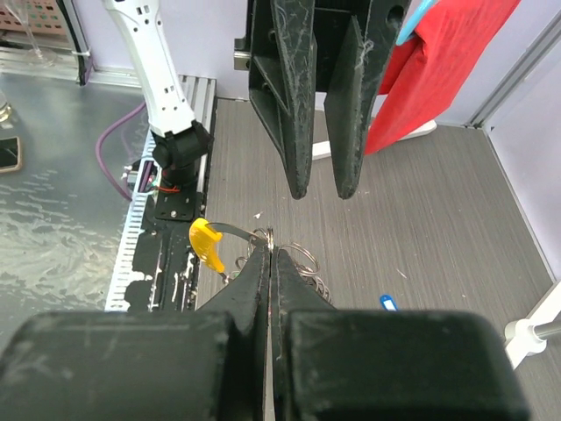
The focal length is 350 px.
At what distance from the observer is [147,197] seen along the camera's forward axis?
64.6 centimetres

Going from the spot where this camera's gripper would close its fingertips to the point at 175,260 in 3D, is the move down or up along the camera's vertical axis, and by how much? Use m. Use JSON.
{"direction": "down", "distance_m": 0.061}

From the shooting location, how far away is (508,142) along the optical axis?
2.804ft

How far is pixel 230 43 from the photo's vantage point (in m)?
0.763

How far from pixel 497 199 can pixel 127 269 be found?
799mm

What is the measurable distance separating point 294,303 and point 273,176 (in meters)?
0.644

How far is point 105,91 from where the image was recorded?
0.778 m

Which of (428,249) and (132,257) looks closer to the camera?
(132,257)

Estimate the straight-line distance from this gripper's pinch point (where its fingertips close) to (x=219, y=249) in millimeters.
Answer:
479

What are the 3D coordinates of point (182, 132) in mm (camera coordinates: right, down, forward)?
(-149, -132, 551)

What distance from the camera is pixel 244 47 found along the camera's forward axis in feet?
0.618

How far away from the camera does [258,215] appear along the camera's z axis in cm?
66.6

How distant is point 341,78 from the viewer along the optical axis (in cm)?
17.2

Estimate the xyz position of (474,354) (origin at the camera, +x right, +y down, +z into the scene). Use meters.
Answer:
(0.019, 0.013, 0.032)

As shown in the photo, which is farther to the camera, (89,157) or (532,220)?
(532,220)

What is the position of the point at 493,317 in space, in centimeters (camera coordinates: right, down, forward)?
(40.2, 19.0, 62.7)

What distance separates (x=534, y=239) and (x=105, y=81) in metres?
1.027

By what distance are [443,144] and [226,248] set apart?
61.1 centimetres

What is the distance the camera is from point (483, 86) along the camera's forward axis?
87.0cm

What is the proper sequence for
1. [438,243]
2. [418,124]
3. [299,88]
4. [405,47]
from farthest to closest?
[438,243] > [418,124] > [405,47] > [299,88]

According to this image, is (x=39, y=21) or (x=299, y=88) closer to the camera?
(x=299, y=88)

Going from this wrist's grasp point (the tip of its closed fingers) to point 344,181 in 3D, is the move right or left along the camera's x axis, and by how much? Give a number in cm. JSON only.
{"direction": "right", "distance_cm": 3.4}

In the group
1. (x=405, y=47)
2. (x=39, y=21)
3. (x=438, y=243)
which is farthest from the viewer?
(x=39, y=21)

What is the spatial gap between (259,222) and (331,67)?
0.482 meters

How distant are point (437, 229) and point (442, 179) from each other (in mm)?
146

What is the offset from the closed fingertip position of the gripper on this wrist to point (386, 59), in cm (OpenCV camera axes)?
(5.1, -8.6, 0.2)

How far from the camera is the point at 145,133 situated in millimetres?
729
